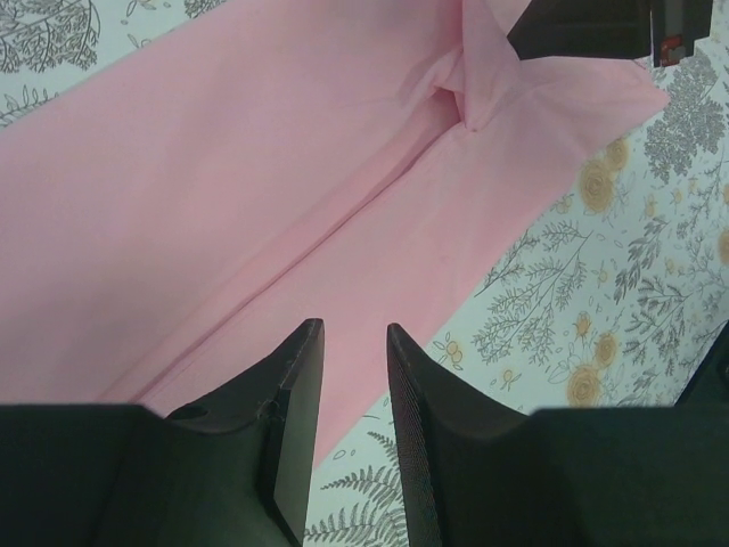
> Say the depth of the pink cloth @ [227, 204]. Tell me briefly.
It's 24.2 cm away.
> Less than 50 cm between the lens and the surface at [395, 300]? True or false?
true
> For this image, determine the depth of the surface at [508, 65]. Tell me briefly.
Close to 32.8 cm.
